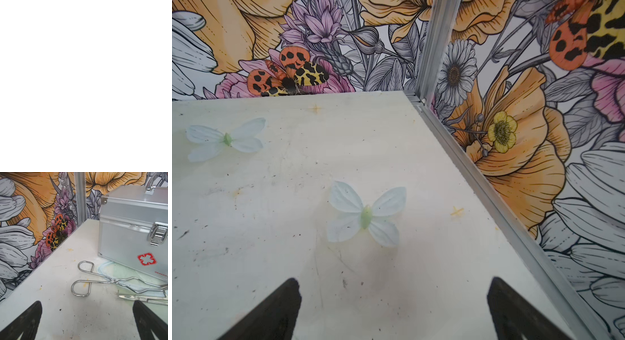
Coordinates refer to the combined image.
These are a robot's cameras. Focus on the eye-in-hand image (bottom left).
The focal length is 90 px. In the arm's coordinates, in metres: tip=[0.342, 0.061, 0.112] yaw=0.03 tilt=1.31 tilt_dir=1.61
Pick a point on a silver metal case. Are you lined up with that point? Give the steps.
Silver metal case: at (161, 237)
Going straight down, the gripper lands at: (91, 332)
Gap right in the picture ≈ 0.136 m
Gap up in the picture ≈ 0.112 m
Picture right, in the arm's axes = (cos(yaw), sin(yaw)) = (cos(0.03), sin(0.03)) = (1.000, 0.030)
Picture up, in the arm's axes = (-sin(yaw), cos(yaw)) = (-0.030, 1.000)
Move = gap right × picture right + gap up × picture up = 0.136 × (1.000, 0.030) + 0.112 × (-0.030, 1.000) = (0.133, 0.116) m
New position = tip + move = (0.342, 0.061) + (0.133, 0.116) = (0.475, 0.177) m
Length of the move = √(0.133² + 0.116²) = 0.176 m
Lined up (within 0.02 m)? 0.176 ≥ 0.02, so no
